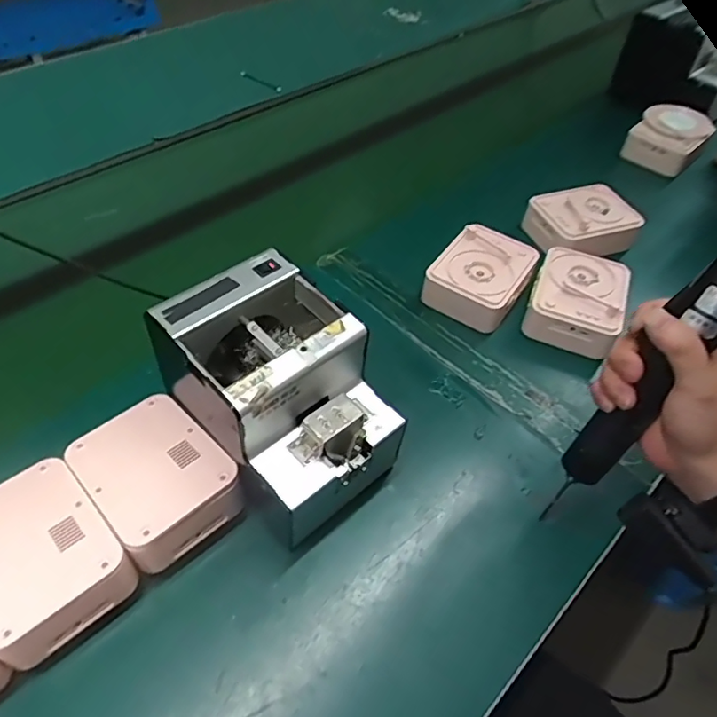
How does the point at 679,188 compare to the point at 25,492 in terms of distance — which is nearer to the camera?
the point at 25,492

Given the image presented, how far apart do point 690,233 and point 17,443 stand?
3.218 feet

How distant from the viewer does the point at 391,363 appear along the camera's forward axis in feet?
1.962

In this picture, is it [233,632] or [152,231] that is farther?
[152,231]

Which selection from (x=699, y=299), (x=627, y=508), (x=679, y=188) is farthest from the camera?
(x=679, y=188)

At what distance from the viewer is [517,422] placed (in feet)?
1.853

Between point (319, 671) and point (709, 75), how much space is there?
1052mm

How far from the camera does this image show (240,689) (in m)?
0.402

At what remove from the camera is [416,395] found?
22.79 inches

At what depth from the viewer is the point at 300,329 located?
1.638ft

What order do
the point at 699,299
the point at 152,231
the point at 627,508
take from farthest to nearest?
the point at 152,231 → the point at 627,508 → the point at 699,299

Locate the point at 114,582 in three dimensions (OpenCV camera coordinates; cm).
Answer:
(-17.6, 16.2, 40.1)

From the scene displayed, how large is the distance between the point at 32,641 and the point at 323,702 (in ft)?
0.665

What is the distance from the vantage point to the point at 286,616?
434 millimetres

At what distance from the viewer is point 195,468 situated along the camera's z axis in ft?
1.445

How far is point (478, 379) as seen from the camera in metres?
0.595

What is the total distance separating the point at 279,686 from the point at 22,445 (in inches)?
21.82

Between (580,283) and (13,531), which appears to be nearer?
(13,531)

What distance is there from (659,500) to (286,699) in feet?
1.020

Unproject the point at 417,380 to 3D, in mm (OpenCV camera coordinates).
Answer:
(62, 23, 592)

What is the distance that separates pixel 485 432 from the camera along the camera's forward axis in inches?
21.81

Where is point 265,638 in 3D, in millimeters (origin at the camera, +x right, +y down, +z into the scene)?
(-71, 214, 425)

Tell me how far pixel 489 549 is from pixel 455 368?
0.193 metres
